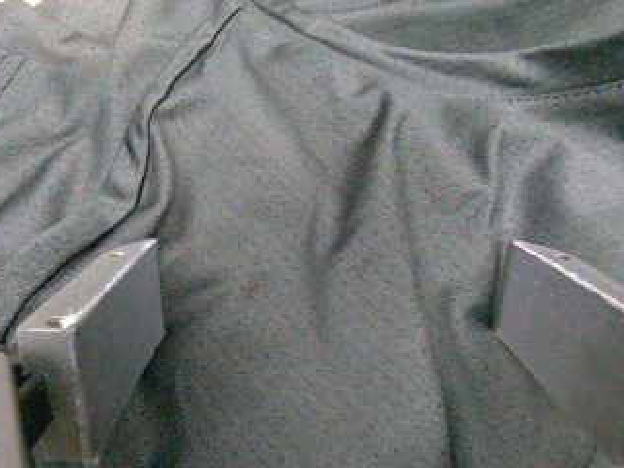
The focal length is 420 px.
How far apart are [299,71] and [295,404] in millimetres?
107

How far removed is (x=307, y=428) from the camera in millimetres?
92

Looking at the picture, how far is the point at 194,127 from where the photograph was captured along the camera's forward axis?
12.9cm

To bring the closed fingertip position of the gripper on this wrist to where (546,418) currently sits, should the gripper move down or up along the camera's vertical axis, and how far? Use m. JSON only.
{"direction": "down", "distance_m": 0.031}

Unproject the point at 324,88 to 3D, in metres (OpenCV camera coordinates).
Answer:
(0.004, -0.048, 0.139)

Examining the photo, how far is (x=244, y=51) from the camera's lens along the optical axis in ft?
0.49

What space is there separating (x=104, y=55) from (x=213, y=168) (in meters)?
0.07

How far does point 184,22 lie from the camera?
0.15 meters

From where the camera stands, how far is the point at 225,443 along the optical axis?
0.300 feet

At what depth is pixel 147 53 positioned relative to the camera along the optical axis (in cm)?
14.7

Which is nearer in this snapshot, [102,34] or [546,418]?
[546,418]

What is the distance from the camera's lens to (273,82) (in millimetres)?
144

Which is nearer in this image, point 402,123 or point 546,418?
point 546,418

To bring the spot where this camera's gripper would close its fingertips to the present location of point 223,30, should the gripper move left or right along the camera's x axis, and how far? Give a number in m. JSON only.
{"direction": "left", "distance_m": 0.037}

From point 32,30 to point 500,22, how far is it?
0.17 m

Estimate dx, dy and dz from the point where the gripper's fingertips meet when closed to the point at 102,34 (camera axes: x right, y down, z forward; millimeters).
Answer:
(-81, -81, 37)

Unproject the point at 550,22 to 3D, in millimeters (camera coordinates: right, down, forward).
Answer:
(81, -72, 146)

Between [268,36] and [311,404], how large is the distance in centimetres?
12.4

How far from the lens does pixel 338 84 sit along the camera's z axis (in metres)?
0.14

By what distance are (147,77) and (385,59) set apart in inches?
3.21

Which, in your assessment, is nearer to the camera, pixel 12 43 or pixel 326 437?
pixel 326 437

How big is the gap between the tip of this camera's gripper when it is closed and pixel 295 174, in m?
0.03

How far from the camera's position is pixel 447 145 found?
12.3 centimetres

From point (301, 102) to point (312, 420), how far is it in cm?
9.4

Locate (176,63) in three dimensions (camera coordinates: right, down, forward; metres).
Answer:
(-0.047, -0.059, 0.144)
